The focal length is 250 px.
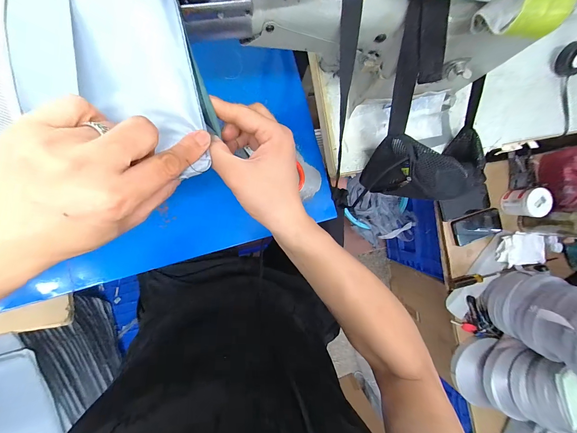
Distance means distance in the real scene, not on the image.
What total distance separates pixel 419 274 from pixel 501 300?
289mm

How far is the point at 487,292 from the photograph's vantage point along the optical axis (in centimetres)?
72.4

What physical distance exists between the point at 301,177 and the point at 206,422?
14.66 inches

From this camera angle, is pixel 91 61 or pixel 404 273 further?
pixel 404 273

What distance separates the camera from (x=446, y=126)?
436 mm

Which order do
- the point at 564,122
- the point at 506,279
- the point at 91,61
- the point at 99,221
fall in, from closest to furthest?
the point at 99,221 < the point at 91,61 < the point at 564,122 < the point at 506,279

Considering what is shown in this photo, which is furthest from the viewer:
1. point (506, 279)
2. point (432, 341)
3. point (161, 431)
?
point (432, 341)

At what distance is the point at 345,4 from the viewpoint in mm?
252

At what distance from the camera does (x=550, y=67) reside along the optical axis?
0.44 m

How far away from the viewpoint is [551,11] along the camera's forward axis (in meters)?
0.21

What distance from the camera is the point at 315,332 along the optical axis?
422 millimetres

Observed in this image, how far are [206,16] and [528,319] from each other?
2.921ft

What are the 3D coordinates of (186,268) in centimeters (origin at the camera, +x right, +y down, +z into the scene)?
(-20.6, 10.6, 49.9)

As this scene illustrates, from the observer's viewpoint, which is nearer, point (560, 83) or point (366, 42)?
point (366, 42)

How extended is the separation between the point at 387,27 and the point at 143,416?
1.454 ft

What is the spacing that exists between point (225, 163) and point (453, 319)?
821mm

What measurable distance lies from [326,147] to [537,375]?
81.5 cm

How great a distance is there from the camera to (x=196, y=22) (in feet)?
0.78

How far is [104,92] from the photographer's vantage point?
21.4 cm

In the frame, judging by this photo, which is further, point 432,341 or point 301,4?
point 432,341

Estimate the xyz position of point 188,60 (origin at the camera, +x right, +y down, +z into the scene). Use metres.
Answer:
(-0.088, -0.136, 0.215)

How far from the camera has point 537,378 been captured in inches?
25.30

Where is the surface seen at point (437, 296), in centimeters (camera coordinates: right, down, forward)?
(51.6, 27.7, 85.6)
